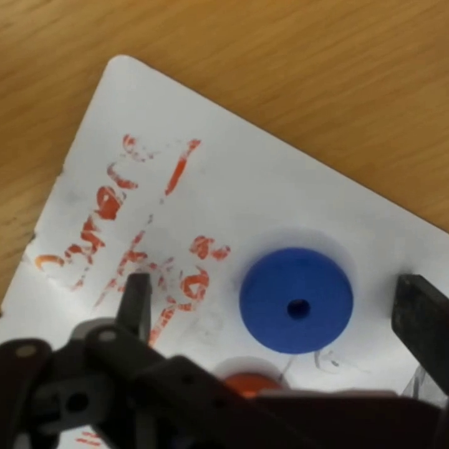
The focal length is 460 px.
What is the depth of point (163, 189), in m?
0.153
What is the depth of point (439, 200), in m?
0.158
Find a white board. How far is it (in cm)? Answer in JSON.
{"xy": [187, 194], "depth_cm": 15.3}
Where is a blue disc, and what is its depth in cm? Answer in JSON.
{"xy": [295, 301], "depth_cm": 16.0}
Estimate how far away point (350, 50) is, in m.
0.142
